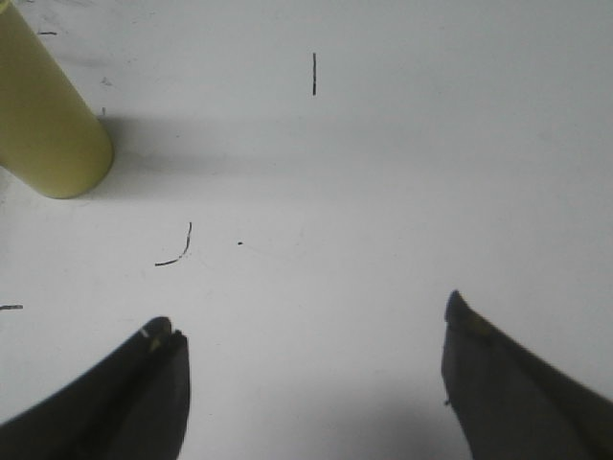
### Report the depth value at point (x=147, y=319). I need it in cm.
30.1 cm

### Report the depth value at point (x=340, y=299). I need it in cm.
30.8 cm

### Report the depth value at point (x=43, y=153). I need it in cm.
27.5 cm

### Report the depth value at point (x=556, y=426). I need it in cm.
6.7 cm

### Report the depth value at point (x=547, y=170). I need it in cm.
34.3 cm

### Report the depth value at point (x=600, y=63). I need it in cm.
37.7 cm

